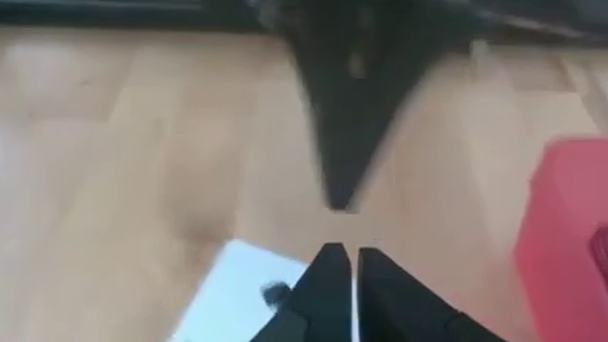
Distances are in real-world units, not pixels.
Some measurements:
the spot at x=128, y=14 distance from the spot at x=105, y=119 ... 12 cm.
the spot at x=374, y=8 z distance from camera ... 16 cm.
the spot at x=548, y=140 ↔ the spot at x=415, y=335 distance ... 30 cm.
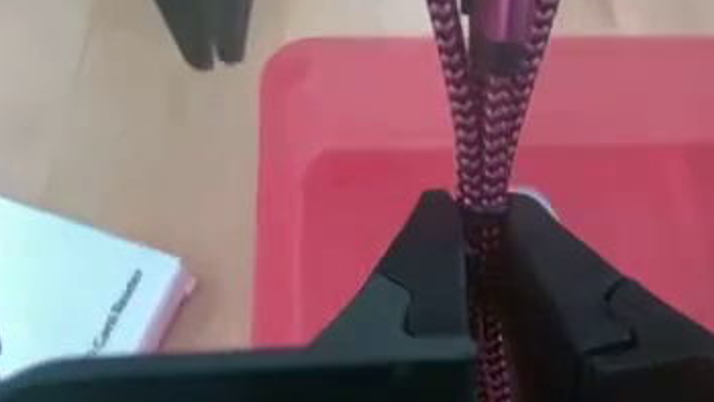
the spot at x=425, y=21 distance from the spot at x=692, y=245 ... 17 cm.
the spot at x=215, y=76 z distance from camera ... 32 cm.
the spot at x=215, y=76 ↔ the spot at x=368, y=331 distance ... 27 cm.
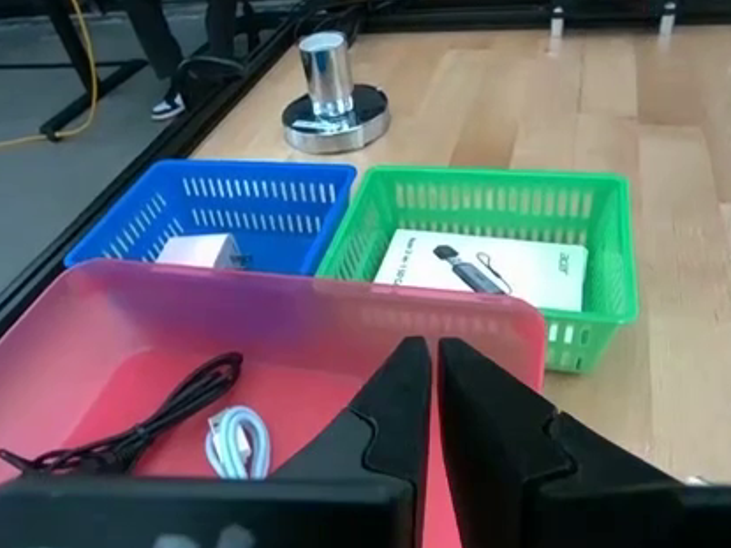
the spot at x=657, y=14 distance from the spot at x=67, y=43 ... 287 cm.
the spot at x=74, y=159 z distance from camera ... 261 cm.
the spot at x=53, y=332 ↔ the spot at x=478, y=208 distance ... 25 cm.
